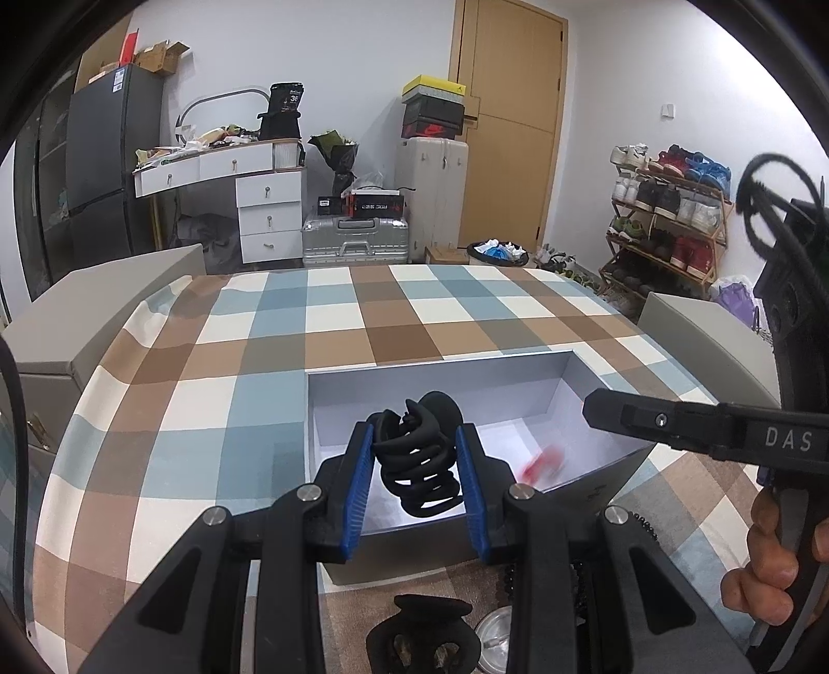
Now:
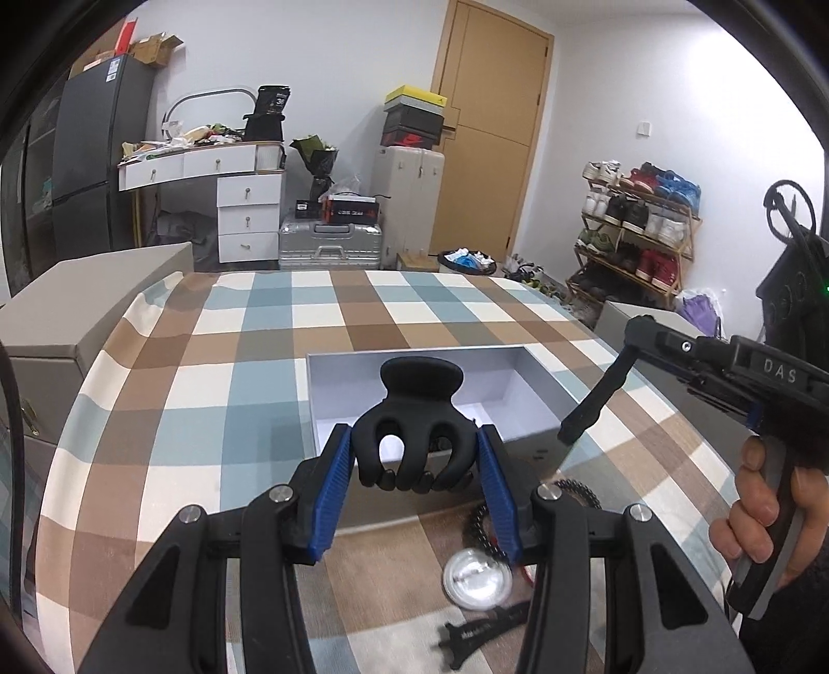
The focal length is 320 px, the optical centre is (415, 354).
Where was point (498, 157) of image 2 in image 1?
[522, 145]
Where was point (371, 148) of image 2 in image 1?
[392, 140]
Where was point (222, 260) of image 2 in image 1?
[245, 260]
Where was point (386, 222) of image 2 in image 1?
[412, 215]
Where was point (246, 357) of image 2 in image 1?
[252, 369]
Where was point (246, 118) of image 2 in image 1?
[261, 117]
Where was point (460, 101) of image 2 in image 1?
[479, 89]
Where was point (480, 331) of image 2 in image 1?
[518, 329]
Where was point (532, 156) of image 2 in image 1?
[557, 143]
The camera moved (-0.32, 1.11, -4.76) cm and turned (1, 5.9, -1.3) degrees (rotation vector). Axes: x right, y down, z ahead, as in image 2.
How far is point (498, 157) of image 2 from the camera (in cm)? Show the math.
In image 1: (522, 145)
Lens distortion: too large to triangulate
Estimated depth ≈ 196.4 cm
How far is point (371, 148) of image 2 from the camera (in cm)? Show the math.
In image 1: (392, 140)
Lens distortion: too large to triangulate
Estimated depth ≈ 170.9 cm
